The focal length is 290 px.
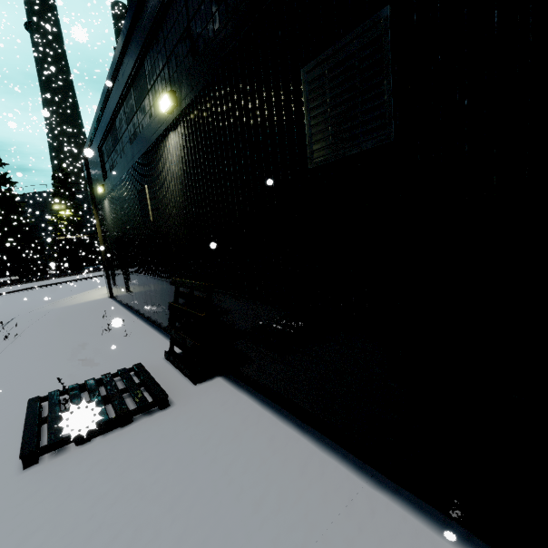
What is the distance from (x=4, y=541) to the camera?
285 centimetres

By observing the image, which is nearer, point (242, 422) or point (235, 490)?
point (235, 490)

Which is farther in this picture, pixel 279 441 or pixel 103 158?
pixel 103 158

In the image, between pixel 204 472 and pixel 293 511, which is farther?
pixel 204 472

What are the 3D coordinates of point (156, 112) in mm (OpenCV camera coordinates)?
(-2672, -3655, 6600)

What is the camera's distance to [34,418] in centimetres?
461

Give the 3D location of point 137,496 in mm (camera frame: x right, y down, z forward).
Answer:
(-1514, 2469, 3190)

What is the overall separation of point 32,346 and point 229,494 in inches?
367

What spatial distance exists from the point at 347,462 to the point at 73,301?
59.5ft

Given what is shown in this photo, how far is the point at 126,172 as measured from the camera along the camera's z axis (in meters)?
9.59

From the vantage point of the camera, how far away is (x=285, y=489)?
311 centimetres

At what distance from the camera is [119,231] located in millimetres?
12164

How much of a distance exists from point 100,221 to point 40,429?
13.6m

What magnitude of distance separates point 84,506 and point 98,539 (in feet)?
1.72

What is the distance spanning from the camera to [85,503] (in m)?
3.19

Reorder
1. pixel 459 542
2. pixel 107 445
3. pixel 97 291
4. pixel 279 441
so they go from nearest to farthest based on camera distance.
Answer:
pixel 459 542 → pixel 279 441 → pixel 107 445 → pixel 97 291

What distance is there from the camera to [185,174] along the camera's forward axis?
5.92 metres

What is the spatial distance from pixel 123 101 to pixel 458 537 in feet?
38.4

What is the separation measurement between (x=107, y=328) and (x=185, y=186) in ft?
22.7

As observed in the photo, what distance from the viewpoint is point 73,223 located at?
44.2m

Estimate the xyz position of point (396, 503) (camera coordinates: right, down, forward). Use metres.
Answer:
(1.20, 2.24, 2.82)

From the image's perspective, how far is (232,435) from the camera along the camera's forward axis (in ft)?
13.3

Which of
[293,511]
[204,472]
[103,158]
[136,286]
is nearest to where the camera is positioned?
[293,511]
